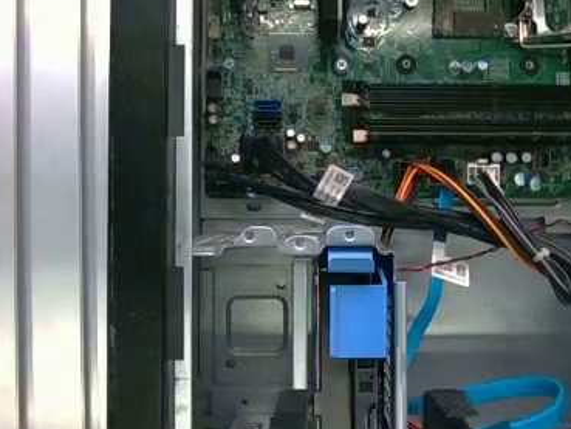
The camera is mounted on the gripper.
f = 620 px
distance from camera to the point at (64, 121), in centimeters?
Roughly 38.7 cm
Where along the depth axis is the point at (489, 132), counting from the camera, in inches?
Roughly 13.6 in
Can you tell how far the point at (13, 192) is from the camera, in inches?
Roughly 15.3 in
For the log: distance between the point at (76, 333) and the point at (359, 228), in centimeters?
Roughly 23.9 cm
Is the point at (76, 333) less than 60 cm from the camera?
Yep
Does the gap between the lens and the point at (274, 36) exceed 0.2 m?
Yep
